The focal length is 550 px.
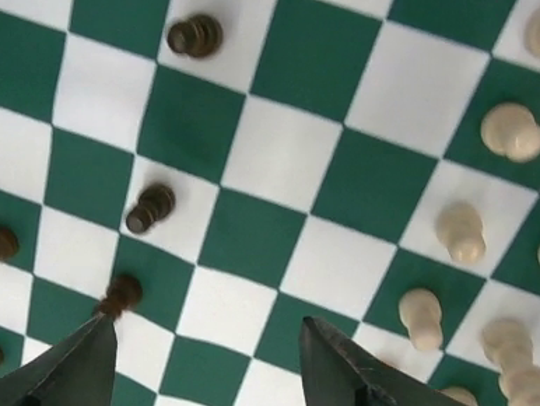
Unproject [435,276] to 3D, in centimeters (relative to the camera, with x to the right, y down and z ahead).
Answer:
(6.5, 3.0, 22.3)

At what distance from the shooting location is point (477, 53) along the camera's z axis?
19.6 cm

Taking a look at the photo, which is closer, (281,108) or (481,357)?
(281,108)

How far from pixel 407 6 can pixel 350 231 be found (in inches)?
3.24

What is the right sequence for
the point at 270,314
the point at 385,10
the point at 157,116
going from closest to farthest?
the point at 385,10
the point at 157,116
the point at 270,314

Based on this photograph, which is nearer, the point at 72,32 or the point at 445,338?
the point at 72,32

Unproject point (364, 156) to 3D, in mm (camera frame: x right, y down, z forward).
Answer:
(35, -17, 212)

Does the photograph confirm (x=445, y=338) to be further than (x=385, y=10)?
Yes

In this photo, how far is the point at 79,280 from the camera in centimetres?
24.6

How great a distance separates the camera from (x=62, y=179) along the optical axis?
0.230m

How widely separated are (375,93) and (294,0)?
0.043 m

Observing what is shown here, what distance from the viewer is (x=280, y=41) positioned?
202 mm

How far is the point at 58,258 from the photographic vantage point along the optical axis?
0.243 metres

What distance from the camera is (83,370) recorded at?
10.9cm

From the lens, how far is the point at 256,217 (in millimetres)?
224

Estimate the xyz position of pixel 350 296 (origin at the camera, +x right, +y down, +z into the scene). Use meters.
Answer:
(0.033, 0.039, 0.231)

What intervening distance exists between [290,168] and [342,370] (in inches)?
4.75

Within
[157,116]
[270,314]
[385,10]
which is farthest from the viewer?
[270,314]

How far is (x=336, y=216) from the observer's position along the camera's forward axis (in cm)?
22.0

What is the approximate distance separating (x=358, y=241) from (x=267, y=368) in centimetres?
7.5

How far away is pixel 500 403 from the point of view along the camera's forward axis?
0.238m

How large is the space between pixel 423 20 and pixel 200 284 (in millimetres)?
132

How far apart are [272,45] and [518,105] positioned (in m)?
0.086
